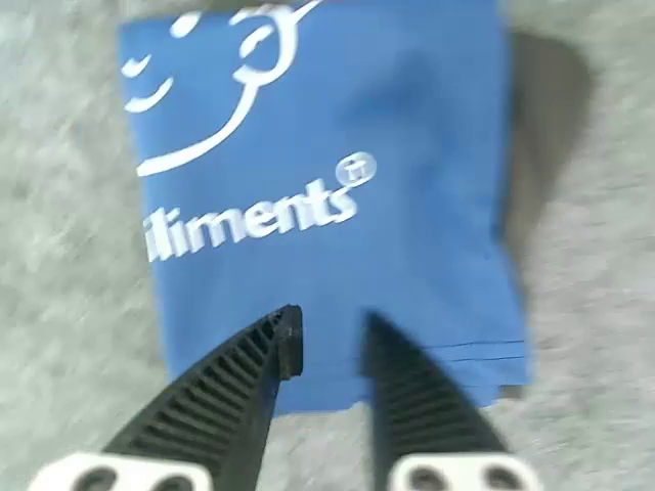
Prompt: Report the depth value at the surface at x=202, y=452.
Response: 8.1 centimeters from the camera.

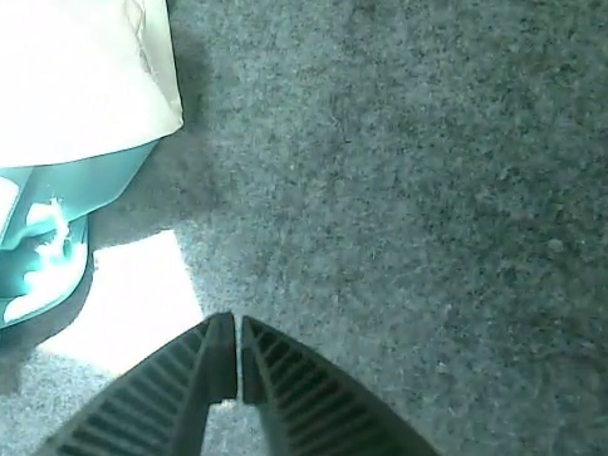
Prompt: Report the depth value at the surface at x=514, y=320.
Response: 28.2 centimeters from the camera.

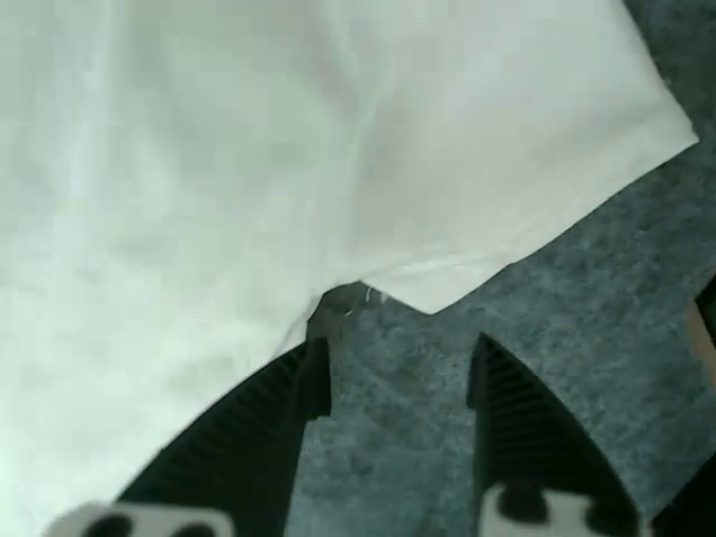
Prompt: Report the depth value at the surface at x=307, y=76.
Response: 17.5 centimeters from the camera.

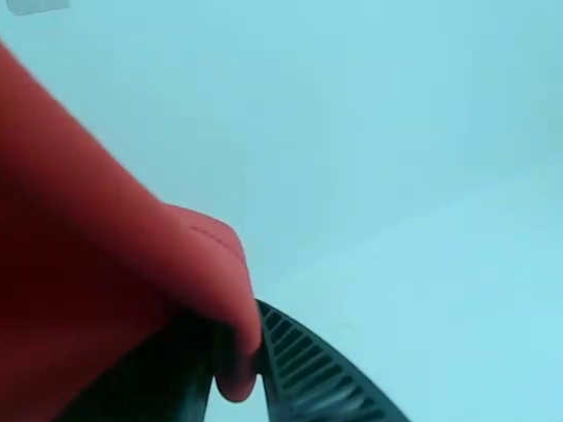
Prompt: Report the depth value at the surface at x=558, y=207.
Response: 84.0 centimeters from the camera.

